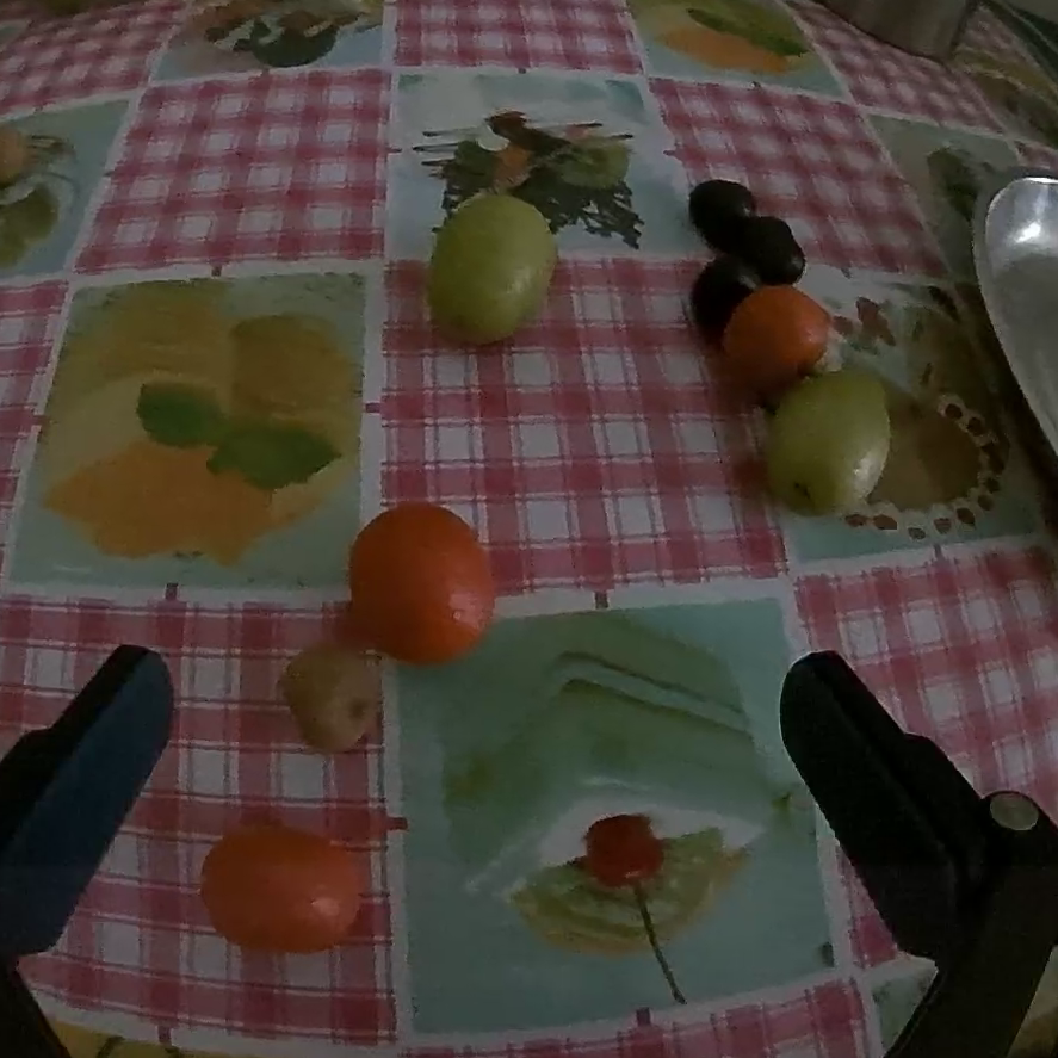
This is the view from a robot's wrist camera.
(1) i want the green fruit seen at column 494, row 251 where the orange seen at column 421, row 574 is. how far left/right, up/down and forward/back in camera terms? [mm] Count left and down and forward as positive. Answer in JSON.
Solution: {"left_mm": 19, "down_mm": 89, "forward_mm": -49}
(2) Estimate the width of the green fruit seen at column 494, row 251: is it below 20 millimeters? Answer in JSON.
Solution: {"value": false}
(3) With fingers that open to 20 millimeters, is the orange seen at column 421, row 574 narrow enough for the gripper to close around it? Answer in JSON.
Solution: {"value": false}
